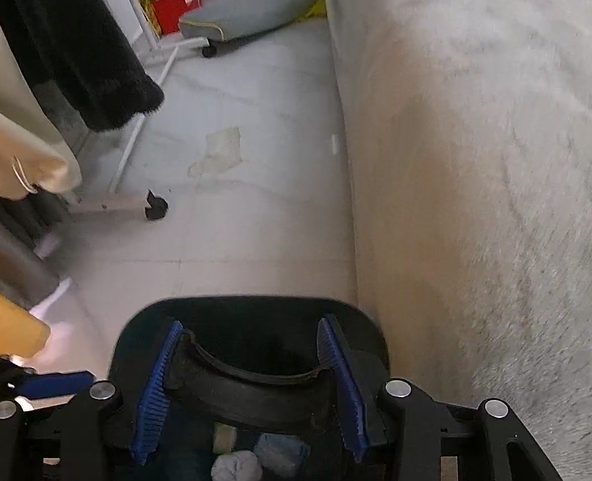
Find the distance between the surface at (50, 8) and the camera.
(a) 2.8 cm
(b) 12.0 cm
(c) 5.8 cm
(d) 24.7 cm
d
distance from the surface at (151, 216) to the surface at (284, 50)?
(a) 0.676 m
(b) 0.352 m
a
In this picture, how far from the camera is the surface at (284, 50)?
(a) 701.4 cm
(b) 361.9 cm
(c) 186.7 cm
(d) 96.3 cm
d
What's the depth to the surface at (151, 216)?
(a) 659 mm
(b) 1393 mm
a
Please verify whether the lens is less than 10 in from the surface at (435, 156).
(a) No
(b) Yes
b
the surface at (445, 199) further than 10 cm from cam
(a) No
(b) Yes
b
